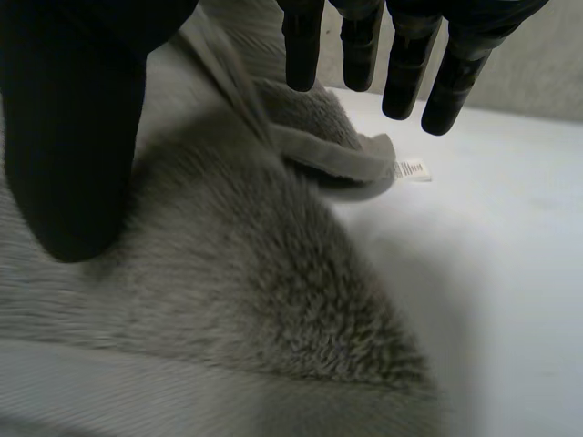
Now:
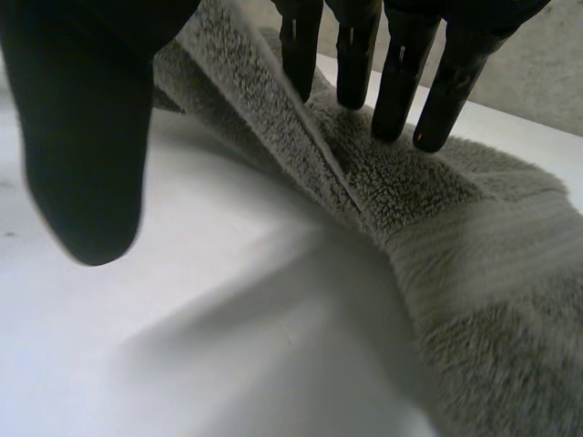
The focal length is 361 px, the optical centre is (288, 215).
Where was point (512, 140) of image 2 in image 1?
[510, 140]
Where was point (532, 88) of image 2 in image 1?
[519, 82]
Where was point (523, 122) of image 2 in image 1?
[516, 118]
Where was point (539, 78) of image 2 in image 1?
[525, 71]
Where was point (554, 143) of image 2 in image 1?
[555, 136]
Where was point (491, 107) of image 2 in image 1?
[479, 108]
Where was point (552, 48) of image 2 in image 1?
[532, 39]
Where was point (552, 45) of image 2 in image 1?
[531, 35]
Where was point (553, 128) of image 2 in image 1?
[550, 120]
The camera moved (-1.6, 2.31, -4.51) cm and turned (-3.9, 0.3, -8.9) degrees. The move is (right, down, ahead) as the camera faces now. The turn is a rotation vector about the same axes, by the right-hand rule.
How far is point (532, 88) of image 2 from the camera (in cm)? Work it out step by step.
Same point in image 1: (519, 82)
Lens distortion: small
Corrected for the turn = (519, 82) rotated by (3.9, -0.3, 8.9) degrees = (542, 92)
Shift in x = 542 - 532 = 10 px
Pixels from centre = 542 - 288 = 254 px
Depth = (focal length * move right - pixels from centre * move ahead) / shift = (361 * (-1.6) - 254 * (-4.51)) / 10 = (-577.6 - (-1145.54)) / 10 = 567.94 / 10 = 56.8 cm
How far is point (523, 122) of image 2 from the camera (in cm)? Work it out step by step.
Same point in image 1: (516, 118)
Lens distortion: small
Corrected for the turn = (516, 118) rotated by (3.9, -0.3, 8.9) degrees = (532, 129)
Shift in x = 532 - 523 = 9 px, too small to triangulate
Estimated depth: about 57.3 cm
